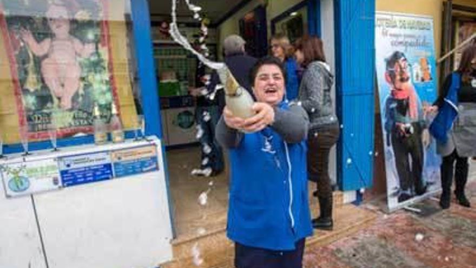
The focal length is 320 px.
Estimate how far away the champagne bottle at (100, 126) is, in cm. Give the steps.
Edge pixels: (95, 103), (98, 144)
Actual span ≈ 28.1 cm
Apparent span = sqrt((98 - 95)^2 + (144 - 103)^2) = 41 px
Distance = focal length * actual span / apparent span = 320 * 28.1 / 41 = 219.3 cm
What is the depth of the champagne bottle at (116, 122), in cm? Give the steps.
Edge pixels: (112, 102), (118, 142)
Actual span ≈ 28.2 cm
Apparent span = sqrt((118 - 112)^2 + (142 - 102)^2) = 40 px
Distance = focal length * actual span / apparent span = 320 * 28.2 / 40 = 225.6 cm
